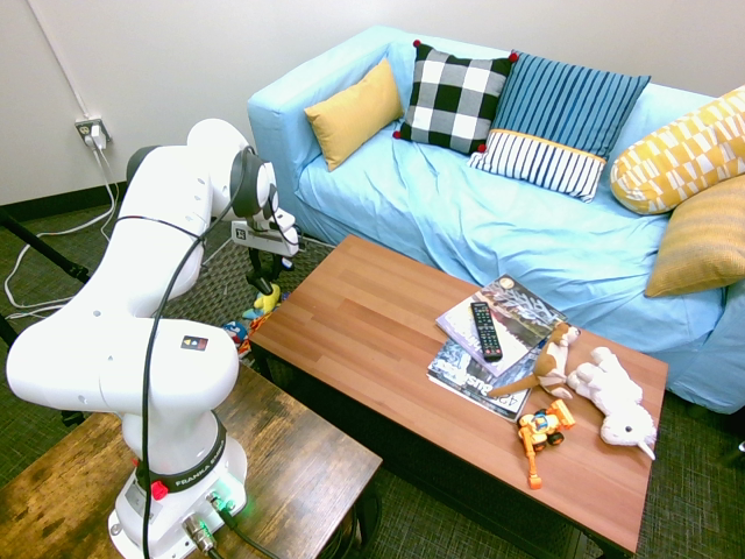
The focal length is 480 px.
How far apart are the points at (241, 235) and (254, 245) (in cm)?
4.5
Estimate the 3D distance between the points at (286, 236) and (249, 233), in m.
0.13
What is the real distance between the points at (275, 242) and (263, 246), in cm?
4.3
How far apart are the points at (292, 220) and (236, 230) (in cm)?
17.1
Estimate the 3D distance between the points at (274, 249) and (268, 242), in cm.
2.5
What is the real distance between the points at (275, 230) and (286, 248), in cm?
6.4
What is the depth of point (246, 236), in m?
1.33
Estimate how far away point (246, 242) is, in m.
1.34
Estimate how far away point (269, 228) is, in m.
1.27
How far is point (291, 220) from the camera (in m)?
1.28
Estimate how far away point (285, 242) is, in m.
1.29
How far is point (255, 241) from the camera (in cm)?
132.9
